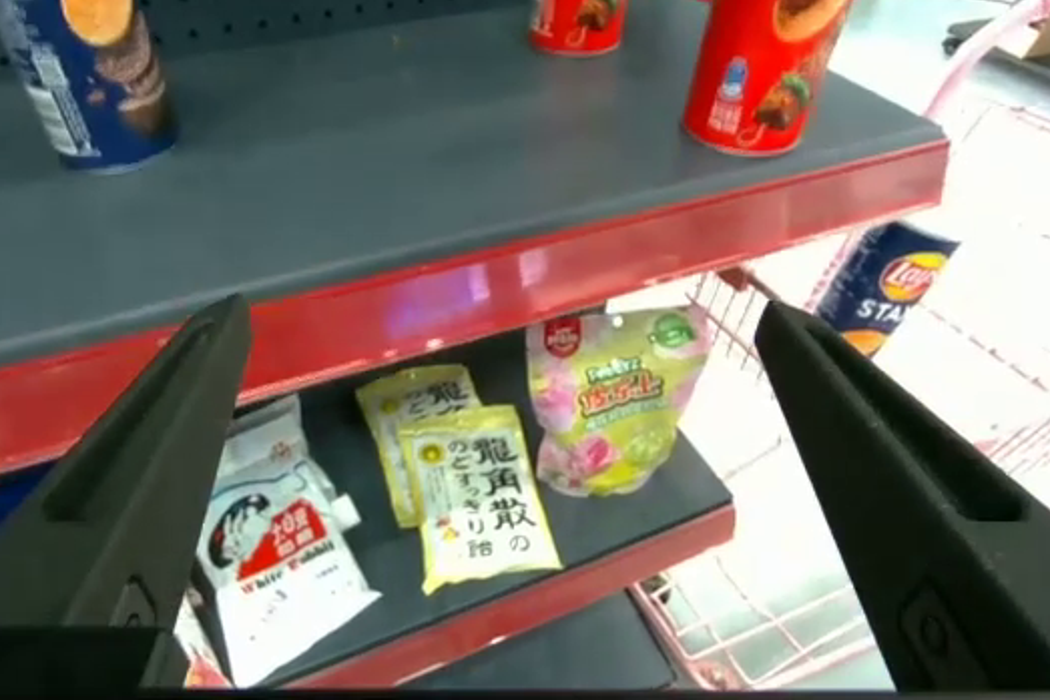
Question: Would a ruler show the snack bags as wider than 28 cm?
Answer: No

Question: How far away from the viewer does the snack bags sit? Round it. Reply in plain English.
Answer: Seen from the camera, the snack bags lies at a depth of 68 cm.

